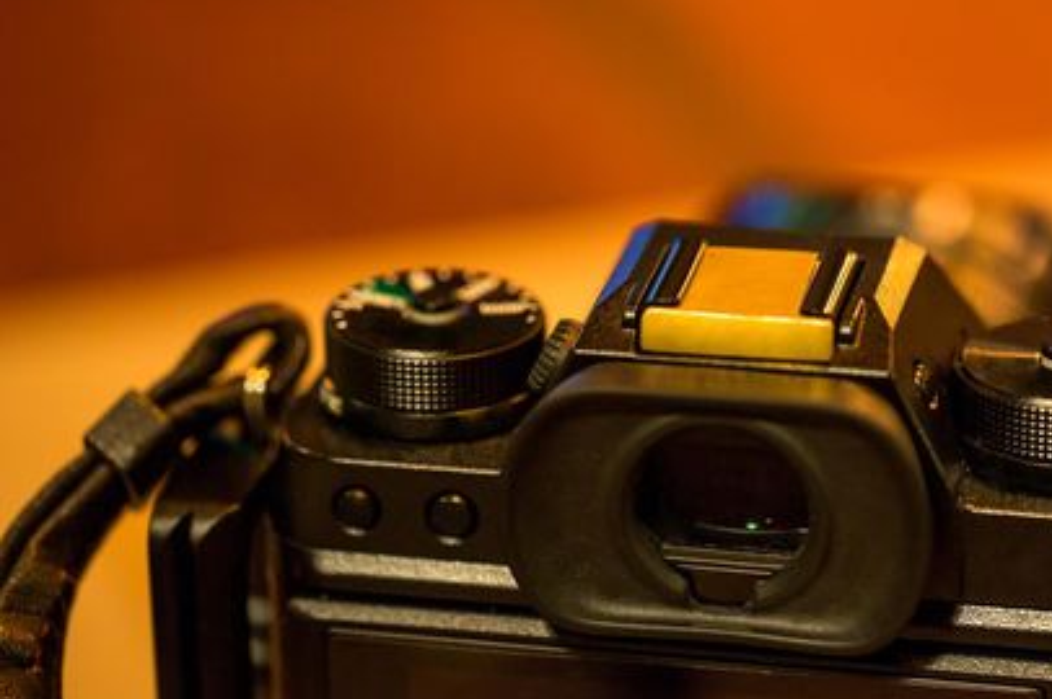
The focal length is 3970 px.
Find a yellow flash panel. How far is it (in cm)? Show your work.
Pixel: (742, 309)
Endpoints: (641, 317), (830, 319)
Span in the image = √((830 - 641)² + (319 - 317)²) = 189 px
True span ≈ 1.8 cm
Depth = focal length × true span / span in the image = 3970 × 1.8 / 189 = 37.8 cm
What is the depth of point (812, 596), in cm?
38.0
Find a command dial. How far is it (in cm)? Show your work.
Pixel: (431, 353)
Endpoints: (327, 366), (542, 337)
Span in the image = √((542 - 327)² + (366 - 337)²) = 217 px
True span ≈ 2.1 cm
Depth = focal length × true span / span in the image = 3970 × 2.1 / 217 = 38.4 cm
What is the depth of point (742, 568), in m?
0.38
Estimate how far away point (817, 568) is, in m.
0.38
